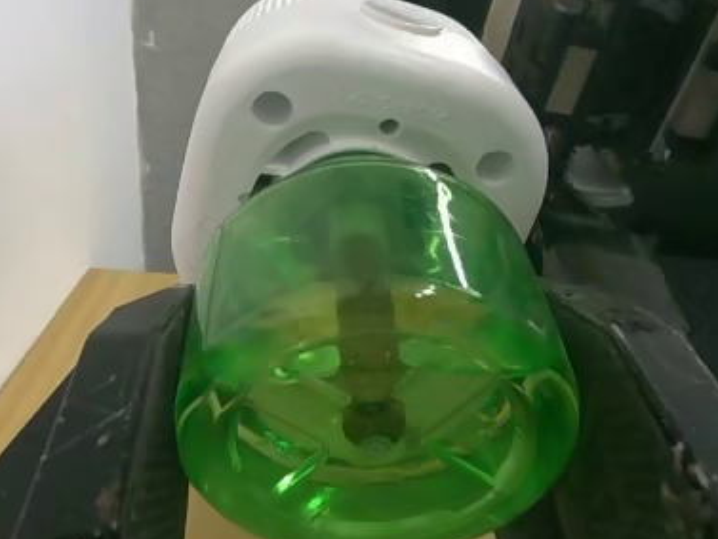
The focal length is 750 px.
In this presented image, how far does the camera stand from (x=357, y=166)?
0.298 ft

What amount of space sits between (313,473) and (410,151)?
52 mm

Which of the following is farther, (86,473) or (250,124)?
(250,124)

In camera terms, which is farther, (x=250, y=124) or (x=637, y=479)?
(x=250, y=124)

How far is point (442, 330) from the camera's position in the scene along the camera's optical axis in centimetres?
7.4

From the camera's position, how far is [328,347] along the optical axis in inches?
2.92

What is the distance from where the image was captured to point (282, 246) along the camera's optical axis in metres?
0.08

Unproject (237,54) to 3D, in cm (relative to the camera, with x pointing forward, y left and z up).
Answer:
(10.7, 1.8, 3.2)

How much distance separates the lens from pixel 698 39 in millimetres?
175

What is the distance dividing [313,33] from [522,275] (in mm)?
45

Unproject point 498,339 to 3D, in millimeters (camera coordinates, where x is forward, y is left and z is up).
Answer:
(75, -13, -7)

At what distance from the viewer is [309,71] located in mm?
104

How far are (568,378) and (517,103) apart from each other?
4.9 centimetres

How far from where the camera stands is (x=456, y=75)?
0.11m

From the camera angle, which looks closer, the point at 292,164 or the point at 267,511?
the point at 267,511

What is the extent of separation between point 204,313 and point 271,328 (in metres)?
0.01

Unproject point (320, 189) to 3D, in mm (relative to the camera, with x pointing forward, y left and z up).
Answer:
(88, 5, 10)

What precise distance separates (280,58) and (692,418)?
68mm

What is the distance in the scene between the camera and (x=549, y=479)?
0.08m

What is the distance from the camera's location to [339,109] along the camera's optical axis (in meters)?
0.11
